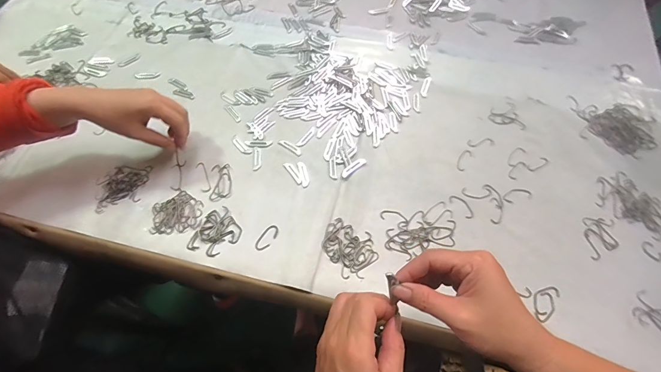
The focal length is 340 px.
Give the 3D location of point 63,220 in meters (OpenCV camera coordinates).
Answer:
(-0.362, 0.047, 0.460)

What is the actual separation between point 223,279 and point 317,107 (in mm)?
293

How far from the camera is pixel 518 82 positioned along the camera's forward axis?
557mm

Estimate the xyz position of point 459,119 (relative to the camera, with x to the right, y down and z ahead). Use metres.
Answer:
(0.202, -0.105, 0.532)

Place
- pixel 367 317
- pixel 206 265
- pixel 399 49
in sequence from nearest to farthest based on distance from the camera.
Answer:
1. pixel 367 317
2. pixel 206 265
3. pixel 399 49

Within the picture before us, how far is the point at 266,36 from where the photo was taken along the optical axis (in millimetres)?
622

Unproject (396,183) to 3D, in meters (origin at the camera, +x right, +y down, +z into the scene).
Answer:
(0.093, -0.004, 0.482)

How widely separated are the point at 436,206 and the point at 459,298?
8.36 inches

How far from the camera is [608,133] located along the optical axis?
506 millimetres

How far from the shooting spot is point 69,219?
1.512ft

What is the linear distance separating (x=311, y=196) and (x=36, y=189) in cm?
39.3

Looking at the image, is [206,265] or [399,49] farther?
[399,49]

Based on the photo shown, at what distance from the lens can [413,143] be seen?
1.688ft

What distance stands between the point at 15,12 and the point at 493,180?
92.7 centimetres

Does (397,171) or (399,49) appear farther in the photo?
(399,49)

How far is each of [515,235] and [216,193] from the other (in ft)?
1.334

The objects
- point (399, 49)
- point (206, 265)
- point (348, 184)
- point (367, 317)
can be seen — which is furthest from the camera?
point (399, 49)

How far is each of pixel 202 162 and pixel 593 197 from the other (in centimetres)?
55.4

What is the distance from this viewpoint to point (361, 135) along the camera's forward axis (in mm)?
516

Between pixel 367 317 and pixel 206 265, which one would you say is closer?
pixel 367 317

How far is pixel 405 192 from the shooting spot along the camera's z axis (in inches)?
18.69

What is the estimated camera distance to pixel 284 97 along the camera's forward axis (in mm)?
558

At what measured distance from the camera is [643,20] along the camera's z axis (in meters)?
0.607
